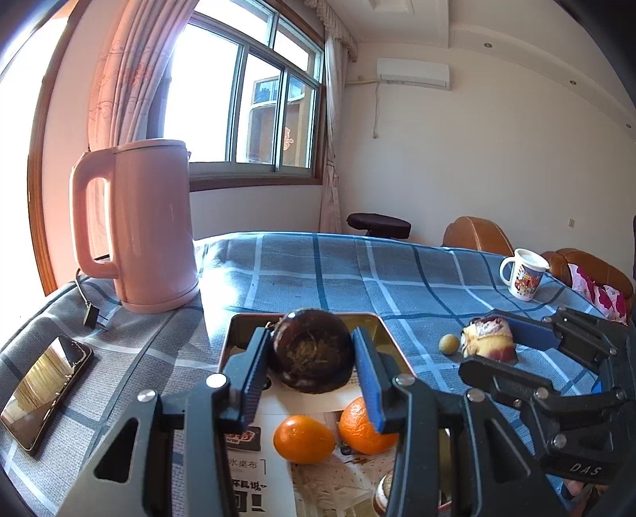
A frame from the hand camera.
camera-to-point (280, 80) distance: 148.8 cm
viewer distance to point (267, 400): 18.5 cm
3D distance between point (473, 302) and point (425, 401): 41.3 cm
point (349, 70) depth (from camera): 204.1 cm
nearer the camera, point (374, 208) or point (473, 302): point (473, 302)
point (165, 253)–point (280, 80) distance: 193.3 cm
